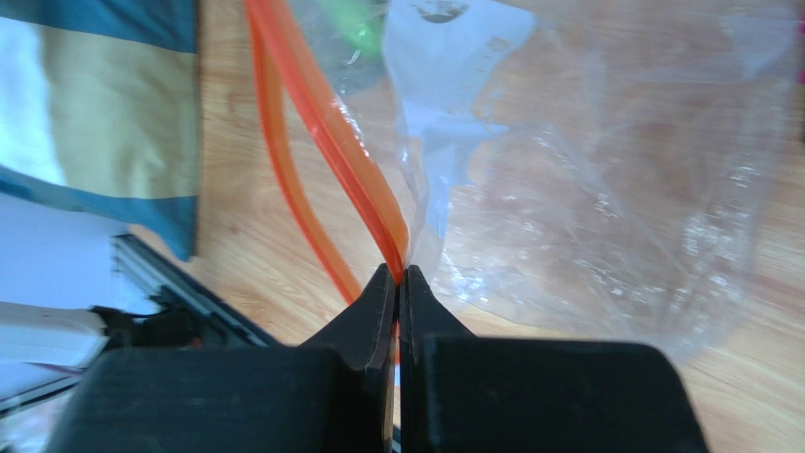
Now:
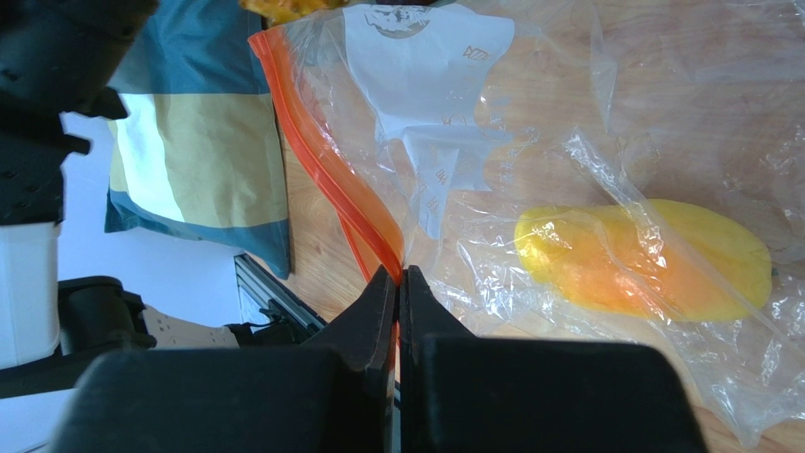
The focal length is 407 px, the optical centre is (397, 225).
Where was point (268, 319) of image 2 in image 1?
[157, 308]
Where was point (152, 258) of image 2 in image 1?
[1, 229]
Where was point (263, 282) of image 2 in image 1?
[152, 266]
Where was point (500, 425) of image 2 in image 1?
on the gripper
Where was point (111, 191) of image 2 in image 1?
out of view
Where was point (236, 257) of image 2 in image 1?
[116, 237]
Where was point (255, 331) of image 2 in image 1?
[140, 322]
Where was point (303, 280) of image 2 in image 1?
[210, 264]
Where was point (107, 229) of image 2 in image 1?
out of view
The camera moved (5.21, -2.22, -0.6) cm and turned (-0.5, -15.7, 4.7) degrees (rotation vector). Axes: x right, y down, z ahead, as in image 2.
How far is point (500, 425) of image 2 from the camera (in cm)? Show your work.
Same point in image 1: it moves with the camera, so can't triangulate
Estimated depth ~ 3.0 cm
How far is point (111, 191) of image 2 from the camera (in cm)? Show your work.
Same point in image 1: out of view, so can't triangulate
Estimated depth ~ 71.1 cm
